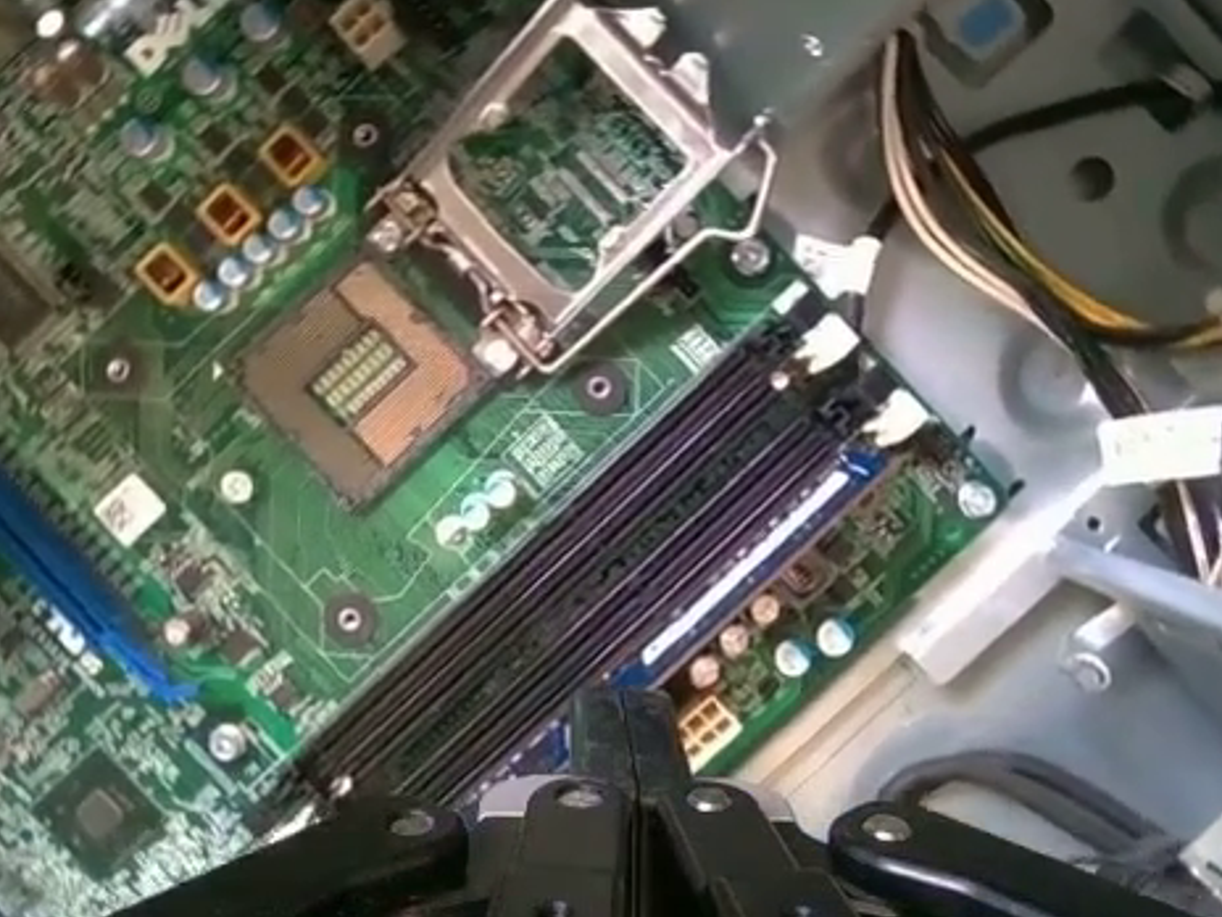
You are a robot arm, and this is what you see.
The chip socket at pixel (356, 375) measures 39 mm across.
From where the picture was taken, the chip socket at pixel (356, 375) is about 226 mm away.
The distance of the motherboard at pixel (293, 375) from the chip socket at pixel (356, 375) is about 13 mm.
